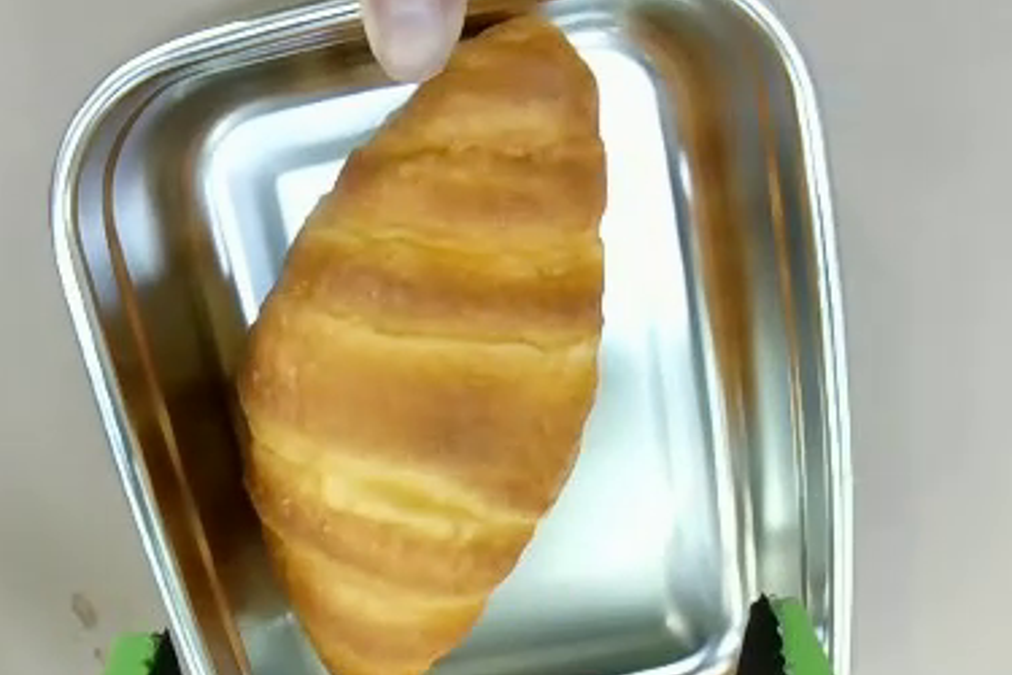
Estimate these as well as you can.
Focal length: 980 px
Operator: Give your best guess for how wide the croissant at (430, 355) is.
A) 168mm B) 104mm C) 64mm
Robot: C
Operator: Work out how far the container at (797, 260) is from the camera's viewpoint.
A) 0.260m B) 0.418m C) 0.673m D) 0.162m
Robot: D
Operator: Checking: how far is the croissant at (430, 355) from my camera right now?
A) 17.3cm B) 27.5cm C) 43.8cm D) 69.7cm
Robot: A
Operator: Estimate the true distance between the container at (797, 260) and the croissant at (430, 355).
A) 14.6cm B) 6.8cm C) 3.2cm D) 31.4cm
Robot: B
